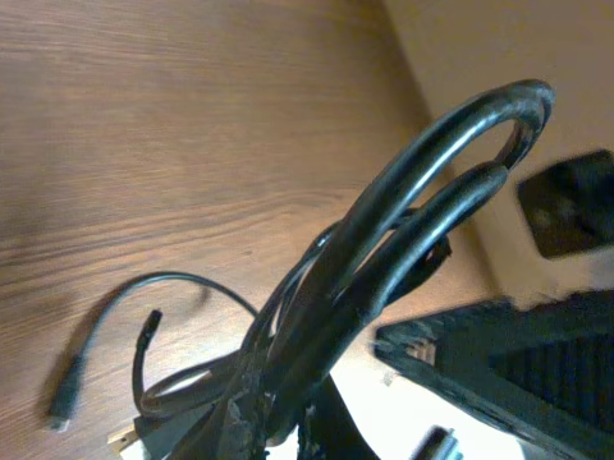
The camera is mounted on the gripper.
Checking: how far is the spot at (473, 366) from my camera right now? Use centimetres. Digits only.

12.9

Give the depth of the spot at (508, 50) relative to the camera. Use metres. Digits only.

0.710

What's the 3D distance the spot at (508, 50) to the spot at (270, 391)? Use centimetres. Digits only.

79.5

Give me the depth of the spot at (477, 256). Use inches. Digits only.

30.5

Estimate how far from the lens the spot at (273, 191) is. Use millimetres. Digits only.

446

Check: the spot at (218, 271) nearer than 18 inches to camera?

yes

